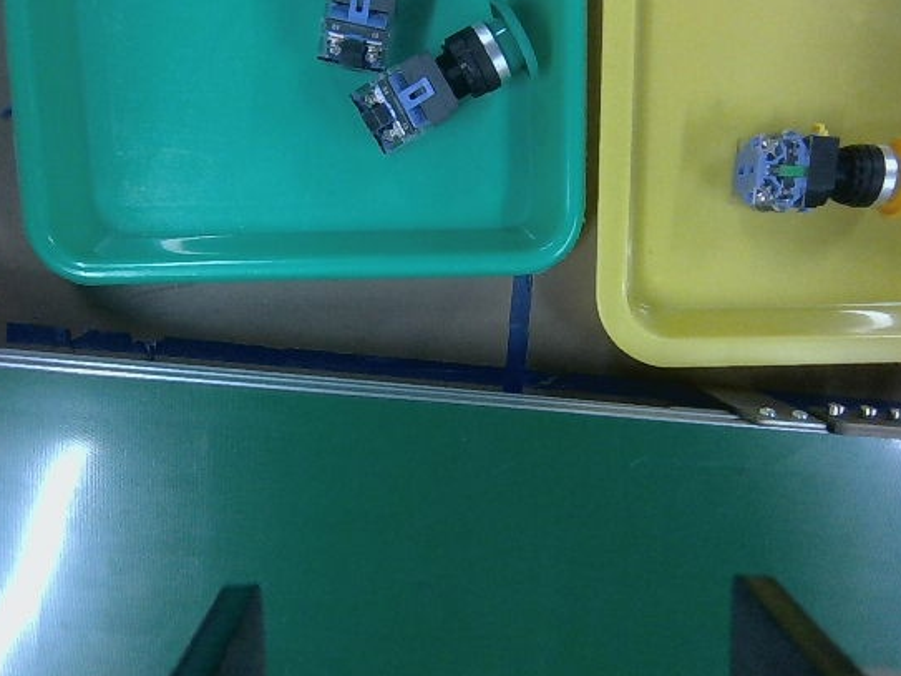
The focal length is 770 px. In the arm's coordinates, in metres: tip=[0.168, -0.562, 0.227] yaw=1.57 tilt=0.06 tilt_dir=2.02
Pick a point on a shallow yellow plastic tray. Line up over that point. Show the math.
Shallow yellow plastic tray: pixel (742, 29)
Where the gripper would land: (445, 425)
Offset right in the picture ≈ 0.148 m
Offset up in the picture ≈ 0.174 m
Picture right, in the arm's axes = (cos(yaw), sin(yaw)) = (cos(1.57), sin(1.57)) = (0.001, 1.000)
Picture up, in the arm's axes = (-sin(yaw), cos(yaw)) = (-1.000, 0.001)
Move = offset right * picture right + offset up * picture up = 0.148 * (0.001, 1.000) + 0.174 * (-1.000, 0.001) = (-0.174, 0.148) m
Target = tip + move = (0.168, -0.562) + (-0.174, 0.148) = (-0.006, -0.414) m
Distance to move = sqrt((-0.174)^2 + 0.148^2) = 0.228 m
Lined up to begin with (within 0.02 m)? 0.228 >= 0.02, so no
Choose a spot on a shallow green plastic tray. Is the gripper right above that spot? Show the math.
Shallow green plastic tray: pixel (193, 148)
Where the gripper would land: (445, 425)
Offset right in the picture ≈ -0.112 m
Offset up in the picture ≈ 0.122 m
Picture right, in the arm's axes = (cos(yaw), sin(yaw)) = (cos(1.57), sin(1.57)) = (0.001, 1.000)
Picture up, in the arm's axes = (-sin(yaw), cos(yaw)) = (-1.000, 0.001)
Move = offset right * picture right + offset up * picture up = -0.112 * (0.001, 1.000) + 0.122 * (-1.000, 0.001) = (-0.122, -0.112) m
Target = tip + move = (0.168, -0.562) + (-0.122, -0.112) = (0.046, -0.674) m
Distance to move = sqrt((-0.122)^2 + (-0.112)^2) = 0.166 m
Lined up (within 0.02 m)? 0.166 >= 0.02, so no
